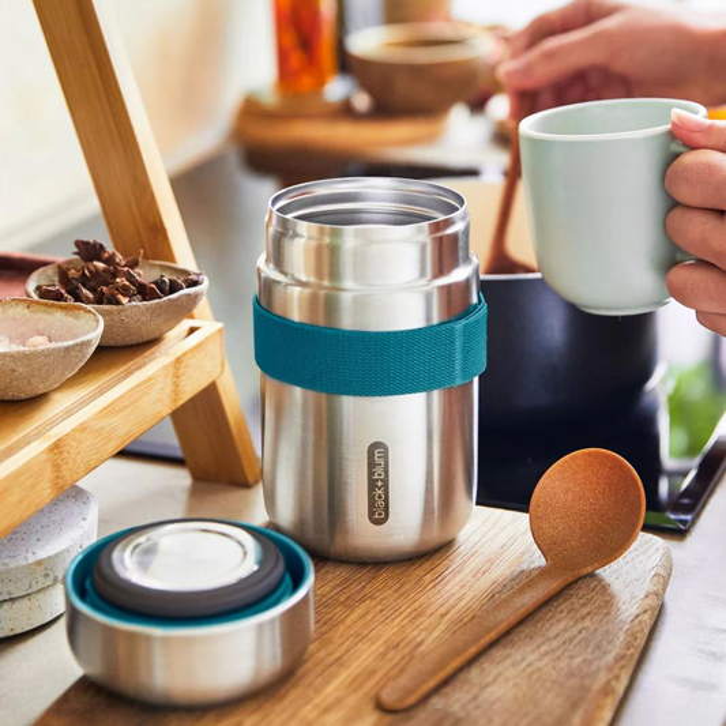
Q1. Is the inner plastic lid at 188,568 more in the foreground than the ceramic bowl at 135,312?
A) Yes
B) No
A1. A

Q2. What depth does the camera see the wooden spoon at 570,549 at?
A) 46.8 centimeters
B) 73.6 centimeters
A2. B

Q3. How far away does the stainless steel food flask sit from the point where this was shot?
A) 32.5 centimeters
B) 69.9 centimeters
C) 150.4 centimeters
A3. B

Q4. the depth at the surface at 109,70?
A) 176.2 centimeters
B) 80.5 centimeters
A4. B

Q5. What's the camera's distance to the mint green mug at 604,199?
A) 18.0 centimeters
B) 71.9 centimeters
C) 28.5 centimeters
D) 45.3 centimeters
A5. B

